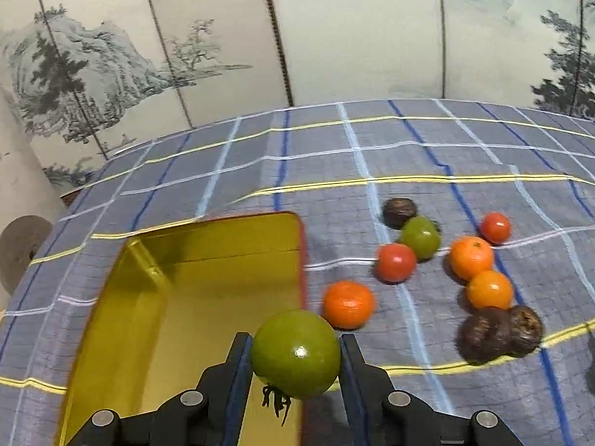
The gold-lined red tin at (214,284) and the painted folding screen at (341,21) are 82.0 cm apart.
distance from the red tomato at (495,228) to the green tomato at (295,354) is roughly 23.9 cm
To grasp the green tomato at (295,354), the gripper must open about 3.4 cm.
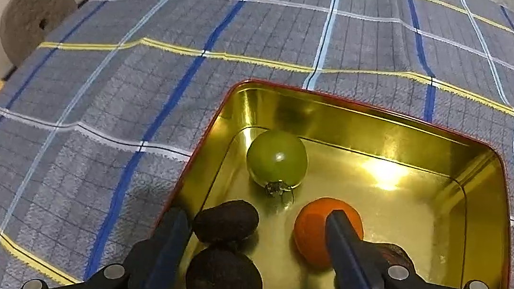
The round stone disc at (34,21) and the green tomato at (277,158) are 150.5 cm apart.
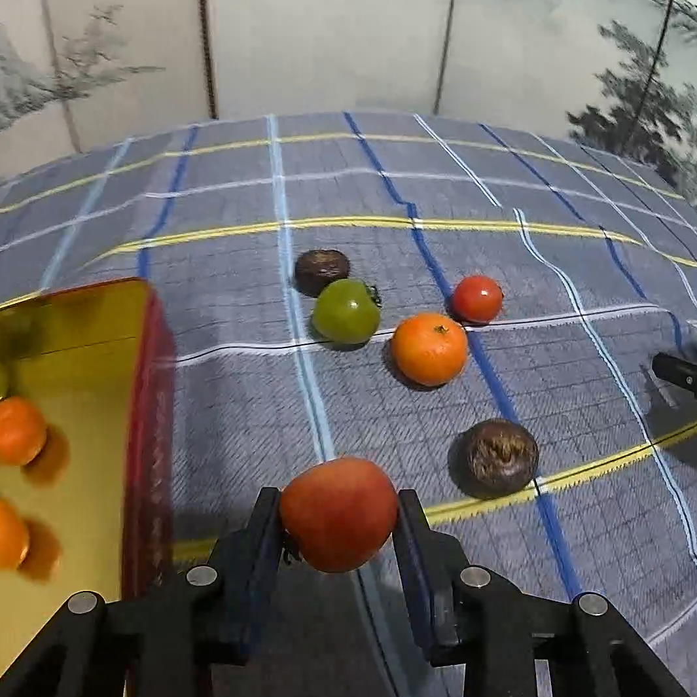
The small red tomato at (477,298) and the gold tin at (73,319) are 24.6 cm apart.
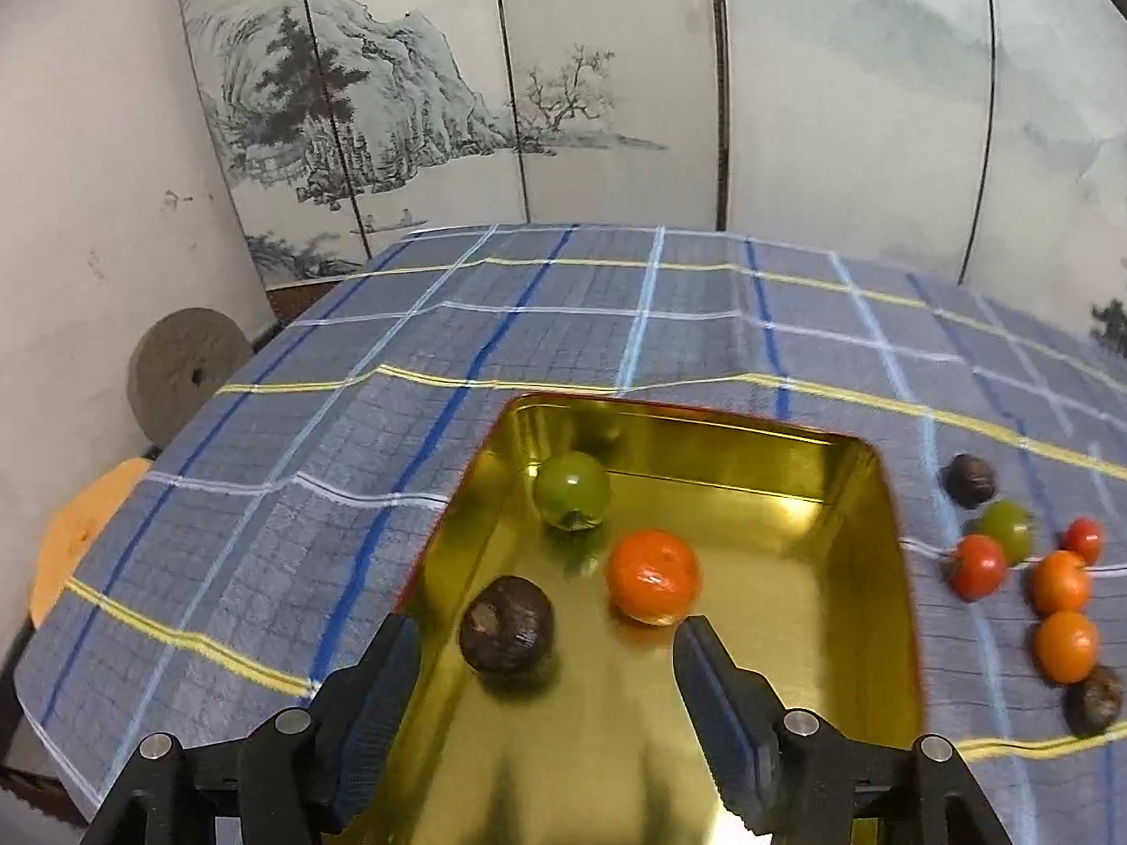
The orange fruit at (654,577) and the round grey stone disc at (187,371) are 156.3 cm apart.
